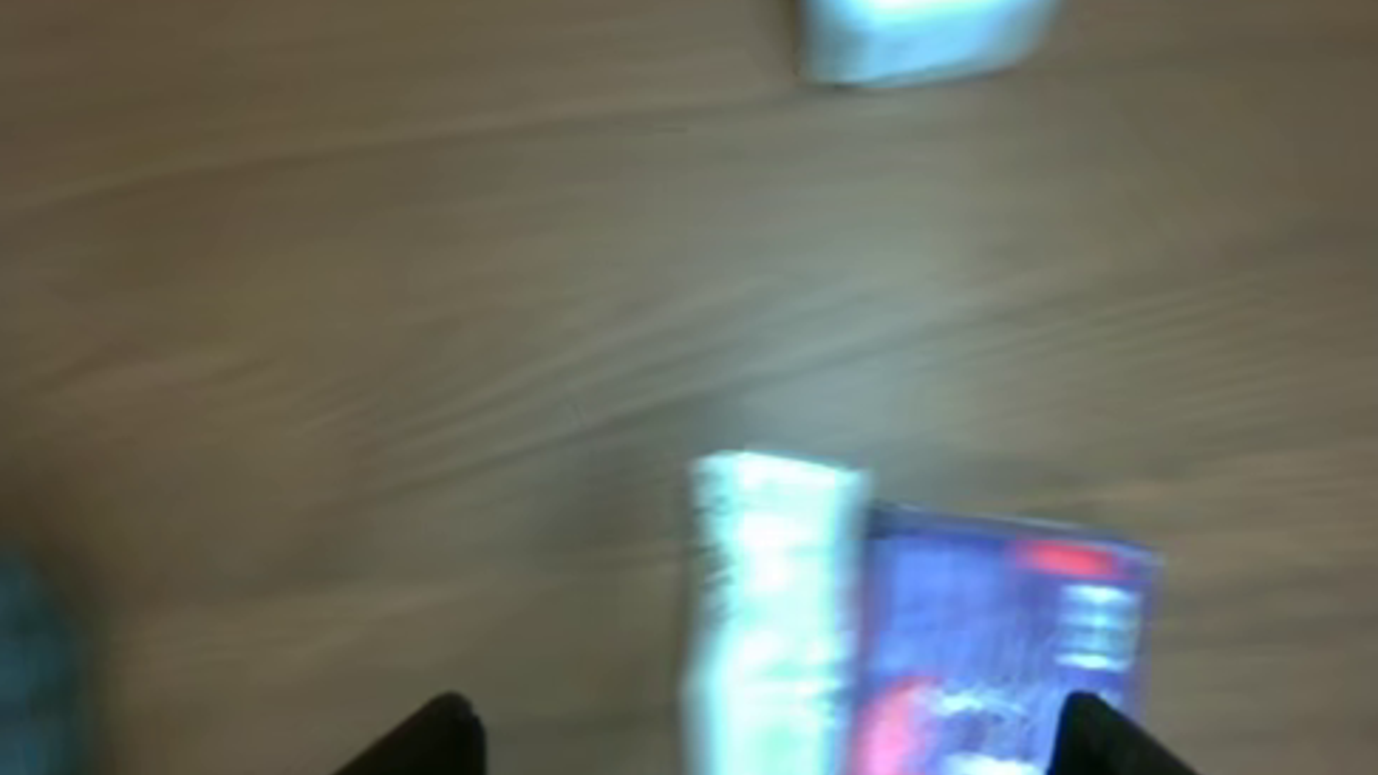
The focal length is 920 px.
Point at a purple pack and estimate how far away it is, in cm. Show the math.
Position in the image: (1005, 601)
Edge pixels: (862, 665), (1134, 696)
Span in pixels = sqrt((1134 - 862)**2 + (696 - 665)**2) = 274 px
True span ~ 11.5 cm
Depth = focal length * true span / span in pixels = 920 * 11.5 / 274 = 38.6 cm
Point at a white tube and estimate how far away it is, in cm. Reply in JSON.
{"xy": [779, 504], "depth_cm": 40.8}
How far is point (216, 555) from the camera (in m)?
0.43
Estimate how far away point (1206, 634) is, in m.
0.44
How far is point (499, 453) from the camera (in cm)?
43.7
